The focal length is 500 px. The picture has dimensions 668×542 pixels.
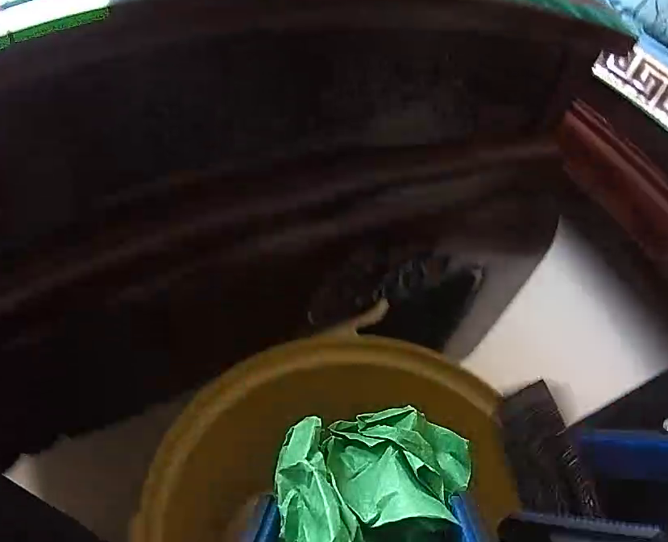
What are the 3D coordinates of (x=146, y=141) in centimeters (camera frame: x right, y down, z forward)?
(-8.1, -6.0, 20.1)

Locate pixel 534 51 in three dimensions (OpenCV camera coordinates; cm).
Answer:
(12.8, -15.5, 29.3)

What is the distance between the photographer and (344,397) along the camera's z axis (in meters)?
0.373

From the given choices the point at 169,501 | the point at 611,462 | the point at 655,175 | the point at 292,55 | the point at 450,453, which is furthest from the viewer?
the point at 655,175

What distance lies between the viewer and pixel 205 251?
26.3 cm

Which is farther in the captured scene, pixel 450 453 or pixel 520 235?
pixel 520 235

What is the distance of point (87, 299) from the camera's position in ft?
0.757

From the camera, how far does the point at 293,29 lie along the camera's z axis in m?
0.189

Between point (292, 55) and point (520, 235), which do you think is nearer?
point (292, 55)

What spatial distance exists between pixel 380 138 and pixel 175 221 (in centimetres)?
12.8

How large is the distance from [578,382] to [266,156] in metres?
0.622

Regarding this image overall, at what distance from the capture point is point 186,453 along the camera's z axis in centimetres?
27.8

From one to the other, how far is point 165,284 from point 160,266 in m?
0.013

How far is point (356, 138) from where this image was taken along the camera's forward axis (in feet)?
0.920

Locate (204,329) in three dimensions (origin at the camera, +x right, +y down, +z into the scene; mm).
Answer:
(-79, 34, 294)

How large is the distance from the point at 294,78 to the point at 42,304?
15.9 centimetres

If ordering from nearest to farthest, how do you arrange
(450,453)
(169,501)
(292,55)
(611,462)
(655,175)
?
(450,453)
(611,462)
(292,55)
(169,501)
(655,175)

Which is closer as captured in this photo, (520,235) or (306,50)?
(306,50)

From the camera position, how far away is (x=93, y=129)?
0.180m

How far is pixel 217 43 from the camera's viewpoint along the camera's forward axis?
0.179m

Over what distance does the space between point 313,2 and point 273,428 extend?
0.976ft

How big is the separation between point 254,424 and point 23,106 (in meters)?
0.268

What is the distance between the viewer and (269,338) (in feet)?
1.101
